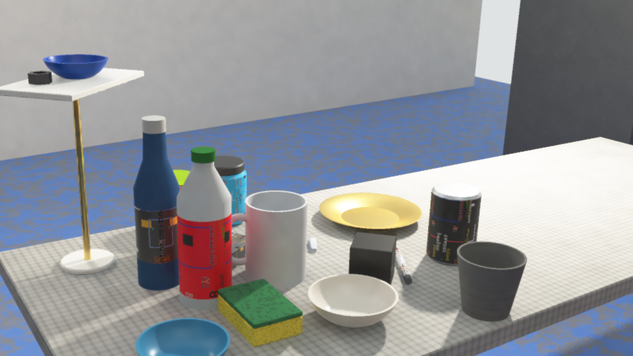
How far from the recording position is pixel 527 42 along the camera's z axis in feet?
8.668

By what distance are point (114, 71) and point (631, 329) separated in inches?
71.04

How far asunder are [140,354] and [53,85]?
1.211 ft

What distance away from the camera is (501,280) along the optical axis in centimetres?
87.4

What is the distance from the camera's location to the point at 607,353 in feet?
6.648

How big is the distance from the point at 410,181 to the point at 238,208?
42.0 centimetres

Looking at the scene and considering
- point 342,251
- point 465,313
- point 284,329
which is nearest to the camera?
point 284,329

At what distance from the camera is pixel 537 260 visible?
1.089 meters

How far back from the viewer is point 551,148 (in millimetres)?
1720

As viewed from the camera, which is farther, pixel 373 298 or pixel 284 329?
pixel 373 298

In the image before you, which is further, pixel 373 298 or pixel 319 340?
pixel 373 298

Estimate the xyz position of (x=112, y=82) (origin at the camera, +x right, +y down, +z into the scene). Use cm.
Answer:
(-27.0, -12.7, 93.9)

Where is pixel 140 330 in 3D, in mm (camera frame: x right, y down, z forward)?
(-213, 184, 857)

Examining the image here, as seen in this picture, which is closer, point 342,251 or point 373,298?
point 373,298

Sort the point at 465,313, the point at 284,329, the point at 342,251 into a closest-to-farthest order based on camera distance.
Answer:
the point at 284,329 < the point at 465,313 < the point at 342,251

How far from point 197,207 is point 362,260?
0.805 feet

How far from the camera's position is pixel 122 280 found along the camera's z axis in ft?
3.219

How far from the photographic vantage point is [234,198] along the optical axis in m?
1.161

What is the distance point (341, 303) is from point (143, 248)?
0.891ft

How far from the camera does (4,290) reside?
7.482ft

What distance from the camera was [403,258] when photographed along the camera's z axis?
3.460ft

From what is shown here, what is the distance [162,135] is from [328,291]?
0.297 meters

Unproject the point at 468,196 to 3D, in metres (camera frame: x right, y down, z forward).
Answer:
(0.219, 0.027, 1.027)
